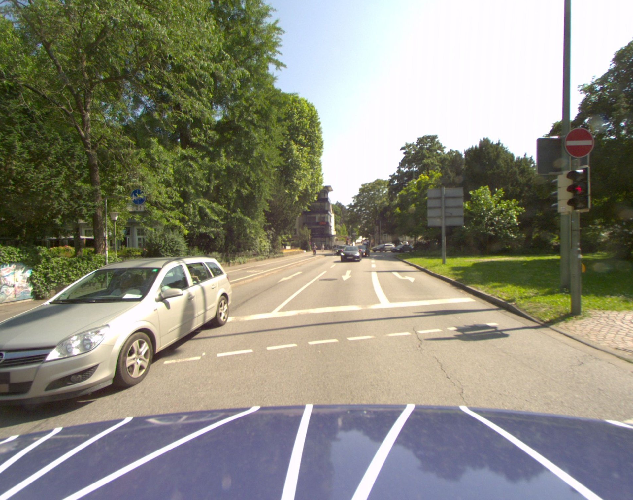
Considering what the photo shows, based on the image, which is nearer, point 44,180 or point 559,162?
point 44,180

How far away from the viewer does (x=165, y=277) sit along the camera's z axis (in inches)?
183

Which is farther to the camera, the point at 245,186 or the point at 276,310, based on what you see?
the point at 245,186

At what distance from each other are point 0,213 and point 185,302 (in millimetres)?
6652

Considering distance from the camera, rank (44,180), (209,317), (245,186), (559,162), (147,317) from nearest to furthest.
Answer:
(147,317) < (209,317) < (44,180) < (559,162) < (245,186)

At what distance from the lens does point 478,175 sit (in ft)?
102

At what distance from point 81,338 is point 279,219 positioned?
31124 millimetres

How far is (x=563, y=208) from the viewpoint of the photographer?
6.48m

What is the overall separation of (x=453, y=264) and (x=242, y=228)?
15.2 meters

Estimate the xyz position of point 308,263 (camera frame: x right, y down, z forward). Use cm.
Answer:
(-82, 127, 2807)

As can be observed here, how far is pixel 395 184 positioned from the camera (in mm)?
54348

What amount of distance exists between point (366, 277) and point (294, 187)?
36.5 m

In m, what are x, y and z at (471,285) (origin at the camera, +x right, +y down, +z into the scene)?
(5.86, 1.35, 11.49)

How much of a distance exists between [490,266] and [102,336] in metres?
19.1

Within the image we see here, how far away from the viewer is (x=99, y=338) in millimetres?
3228

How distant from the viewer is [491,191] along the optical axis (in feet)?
99.5

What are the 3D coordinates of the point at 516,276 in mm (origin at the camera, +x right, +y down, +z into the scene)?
(8616, 1128, 13131)

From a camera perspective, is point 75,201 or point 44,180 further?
point 75,201

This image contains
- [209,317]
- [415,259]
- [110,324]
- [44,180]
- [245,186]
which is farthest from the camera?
[415,259]

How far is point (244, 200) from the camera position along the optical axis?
24078mm

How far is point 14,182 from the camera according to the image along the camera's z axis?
23.1 feet

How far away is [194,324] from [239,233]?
18.6 metres

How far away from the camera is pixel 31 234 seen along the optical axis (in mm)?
9328
